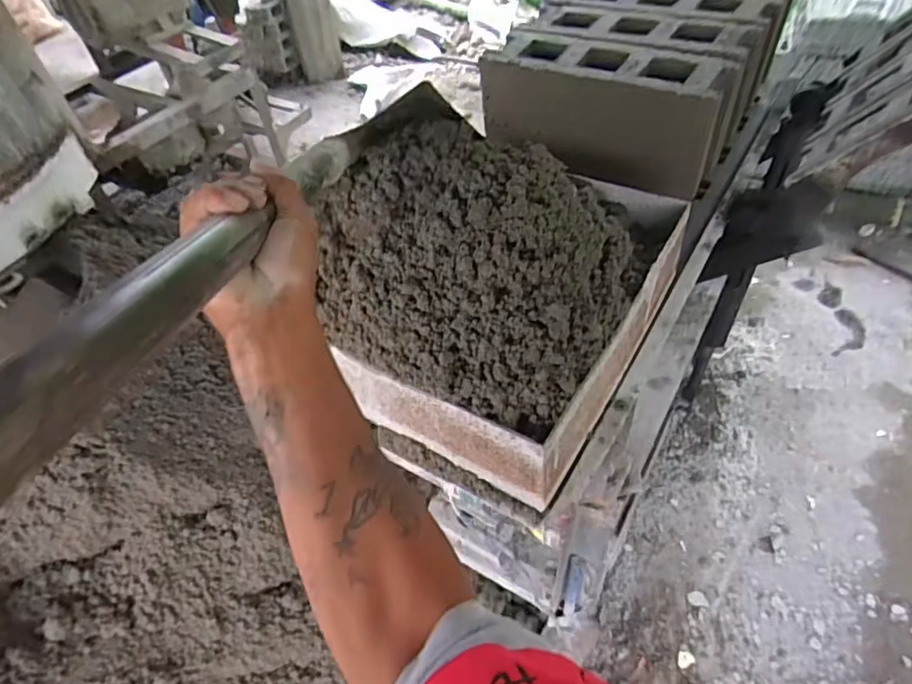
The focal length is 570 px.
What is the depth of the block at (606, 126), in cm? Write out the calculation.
Edges: (480, 69), (733, 110)
Physical span ≈ 43.3 cm
Apparent span = √((733 − 480)² + (110 − 69)²) = 256 px
Depth = focal length × physical span ÷ apparent span = 570 × 43.3 ÷ 256 = 96.4 cm
